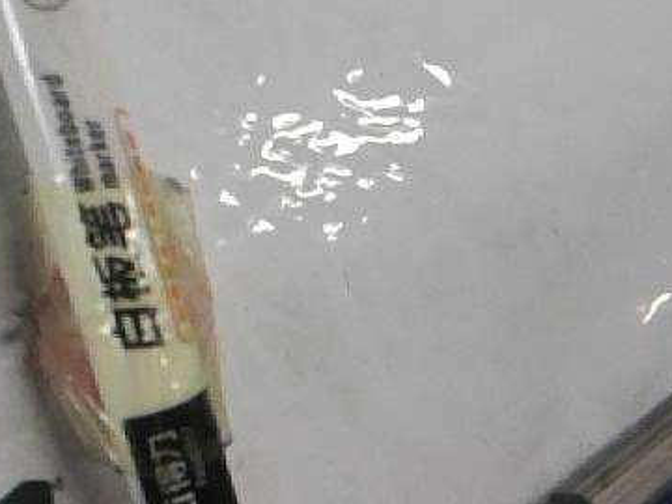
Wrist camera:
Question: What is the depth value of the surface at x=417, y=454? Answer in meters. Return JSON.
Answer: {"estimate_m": 0.192}

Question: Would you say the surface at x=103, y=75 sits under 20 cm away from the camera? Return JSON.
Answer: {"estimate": true}

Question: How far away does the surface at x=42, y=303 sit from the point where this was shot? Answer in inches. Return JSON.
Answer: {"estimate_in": 5.4}

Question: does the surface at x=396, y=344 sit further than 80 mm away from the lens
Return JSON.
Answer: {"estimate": true}

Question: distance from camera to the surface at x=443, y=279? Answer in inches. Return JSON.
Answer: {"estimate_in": 7.7}

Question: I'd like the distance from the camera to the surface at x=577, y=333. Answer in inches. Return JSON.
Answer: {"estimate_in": 8.7}

